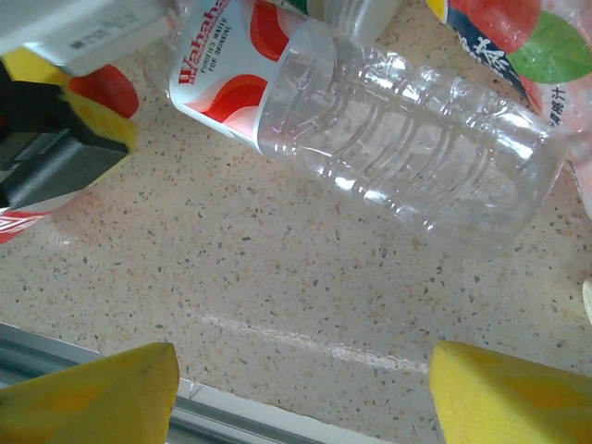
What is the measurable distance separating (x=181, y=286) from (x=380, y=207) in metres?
0.143

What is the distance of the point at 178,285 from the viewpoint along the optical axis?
0.229m

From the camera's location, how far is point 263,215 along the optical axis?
0.210m

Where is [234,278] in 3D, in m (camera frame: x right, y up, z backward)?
(-0.038, -0.032, -0.217)

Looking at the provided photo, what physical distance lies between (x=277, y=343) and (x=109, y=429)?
15.4 centimetres

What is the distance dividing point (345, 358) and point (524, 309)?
0.093 metres

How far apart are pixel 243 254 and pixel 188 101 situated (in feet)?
0.304

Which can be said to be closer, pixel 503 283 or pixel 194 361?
pixel 503 283

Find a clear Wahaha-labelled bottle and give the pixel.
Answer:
[407, 139]

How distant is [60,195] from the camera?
0.571 ft

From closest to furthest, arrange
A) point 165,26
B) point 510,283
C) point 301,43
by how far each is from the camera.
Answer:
point 165,26 < point 301,43 < point 510,283

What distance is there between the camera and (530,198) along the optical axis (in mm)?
123

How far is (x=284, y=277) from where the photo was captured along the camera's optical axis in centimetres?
20.8

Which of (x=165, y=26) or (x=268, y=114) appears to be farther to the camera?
(x=268, y=114)

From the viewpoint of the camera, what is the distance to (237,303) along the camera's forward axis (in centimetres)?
21.7

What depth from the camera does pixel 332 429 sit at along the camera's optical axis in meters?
0.203

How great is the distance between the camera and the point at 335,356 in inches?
7.91

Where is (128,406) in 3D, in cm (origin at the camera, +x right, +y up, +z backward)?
(-3.2, -3.4, -6.8)
